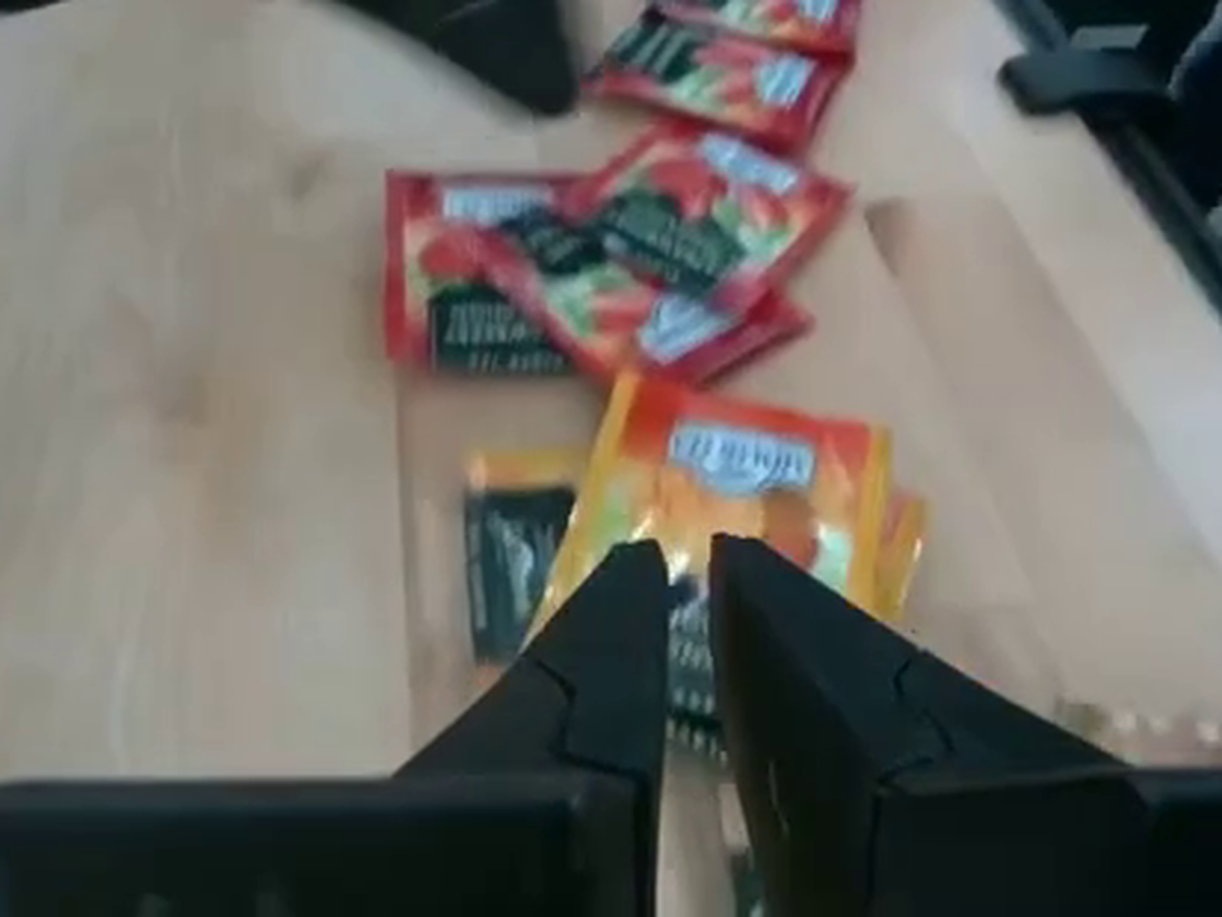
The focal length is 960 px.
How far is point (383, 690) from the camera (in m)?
0.20
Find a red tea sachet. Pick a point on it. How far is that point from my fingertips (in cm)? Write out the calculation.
Where the fingertips would meet: pixel (677, 564), depth: about 11.0 cm
Red tea sachet: pixel (708, 211), depth: about 27.4 cm
Ahead = object depth - fingertip depth = 27.4 - 11.0 = 16.4 cm
Right of the fingertips: about 2.4 cm
Down from the fingertips: about -7.2 cm
Straight-line distance = sqrt(ahead^2 + right^2 + down^2) = sqrt(16.4^2 + 2.4^2 + (-7.2)^2) = 18.1 cm
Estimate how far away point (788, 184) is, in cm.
28.7
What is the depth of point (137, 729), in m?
0.19
